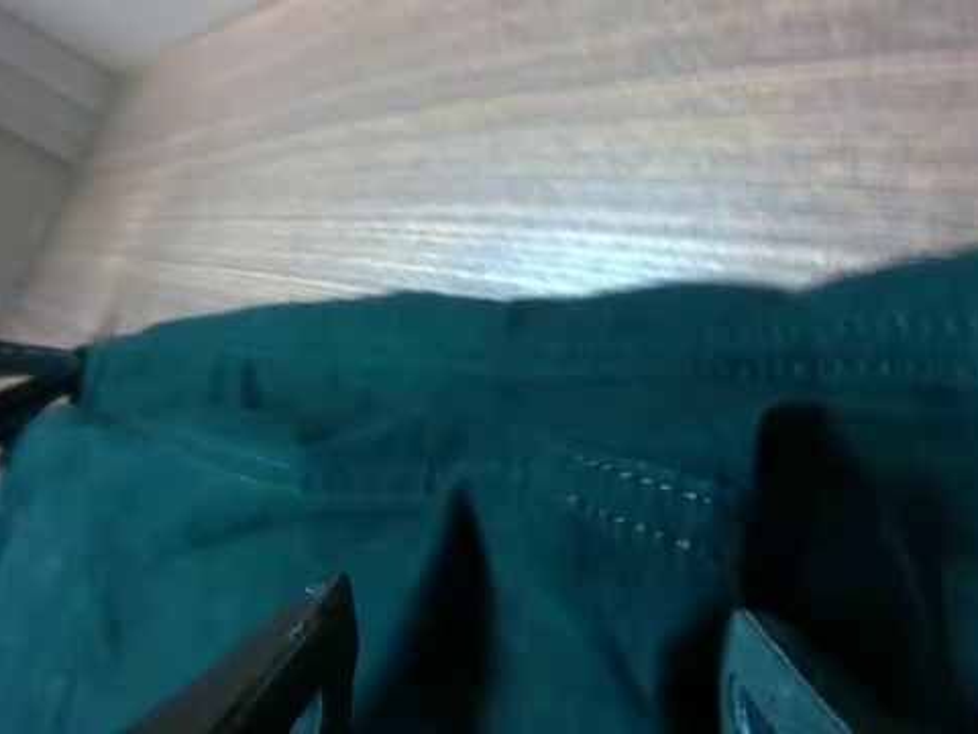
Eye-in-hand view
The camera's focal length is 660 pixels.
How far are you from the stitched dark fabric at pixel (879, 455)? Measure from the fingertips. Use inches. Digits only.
2.3

